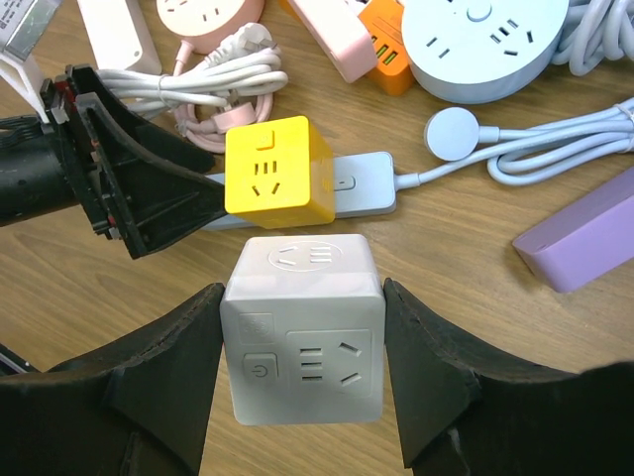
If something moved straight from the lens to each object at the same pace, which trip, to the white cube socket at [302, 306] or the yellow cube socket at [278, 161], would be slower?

the yellow cube socket

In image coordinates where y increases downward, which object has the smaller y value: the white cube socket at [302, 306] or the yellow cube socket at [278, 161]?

the yellow cube socket

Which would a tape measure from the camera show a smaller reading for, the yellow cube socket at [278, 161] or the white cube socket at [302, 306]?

the white cube socket

